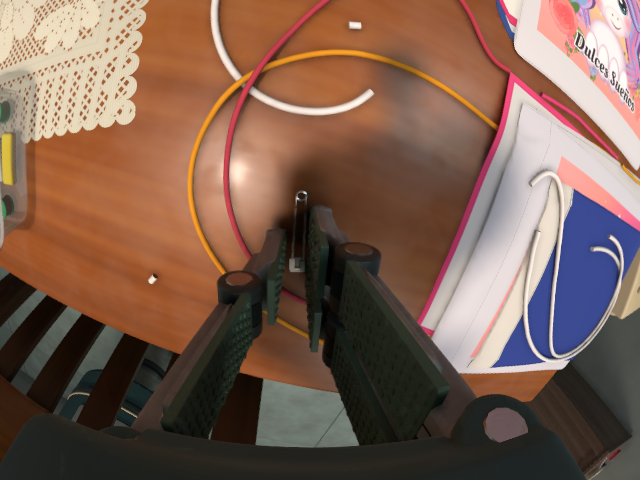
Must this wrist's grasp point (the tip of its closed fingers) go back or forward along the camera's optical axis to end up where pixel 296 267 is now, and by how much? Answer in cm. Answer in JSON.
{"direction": "forward", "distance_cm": 2.4}

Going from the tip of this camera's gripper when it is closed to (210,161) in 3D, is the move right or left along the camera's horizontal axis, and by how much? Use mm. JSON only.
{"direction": "left", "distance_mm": 55}

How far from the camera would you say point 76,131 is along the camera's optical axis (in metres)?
0.151

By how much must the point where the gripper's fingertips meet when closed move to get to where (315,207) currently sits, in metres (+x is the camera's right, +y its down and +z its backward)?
(0.011, -0.033, -0.003)

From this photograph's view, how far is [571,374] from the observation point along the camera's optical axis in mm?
1252

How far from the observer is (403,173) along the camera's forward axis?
0.595 feet

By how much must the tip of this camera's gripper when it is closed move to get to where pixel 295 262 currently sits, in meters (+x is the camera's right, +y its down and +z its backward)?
(-0.002, 0.002, -0.024)

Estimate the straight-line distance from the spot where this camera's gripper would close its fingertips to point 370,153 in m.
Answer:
0.082

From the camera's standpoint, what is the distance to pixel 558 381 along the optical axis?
1.141 meters

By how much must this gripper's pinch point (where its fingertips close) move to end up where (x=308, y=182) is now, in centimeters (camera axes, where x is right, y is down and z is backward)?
(0.7, -4.9, -0.5)

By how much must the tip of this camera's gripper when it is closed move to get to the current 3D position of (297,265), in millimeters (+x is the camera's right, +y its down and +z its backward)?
(-1, 4, -25)

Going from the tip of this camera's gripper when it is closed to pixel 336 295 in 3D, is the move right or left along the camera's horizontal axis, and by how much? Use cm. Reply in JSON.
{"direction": "right", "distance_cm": 2.1}

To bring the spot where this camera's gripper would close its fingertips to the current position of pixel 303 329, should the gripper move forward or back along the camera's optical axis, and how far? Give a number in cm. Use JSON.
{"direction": "forward", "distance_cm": 4.6}

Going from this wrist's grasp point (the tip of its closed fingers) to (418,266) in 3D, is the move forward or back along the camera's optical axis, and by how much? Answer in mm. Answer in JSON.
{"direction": "forward", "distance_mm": 32}

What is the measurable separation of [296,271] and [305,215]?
1.57 inches

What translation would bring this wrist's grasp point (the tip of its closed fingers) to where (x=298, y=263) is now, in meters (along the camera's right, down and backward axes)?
(0.000, 0.003, -0.025)

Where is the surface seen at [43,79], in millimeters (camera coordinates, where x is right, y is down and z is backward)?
(-217, -126, -130)

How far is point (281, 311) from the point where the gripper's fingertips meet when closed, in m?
0.058
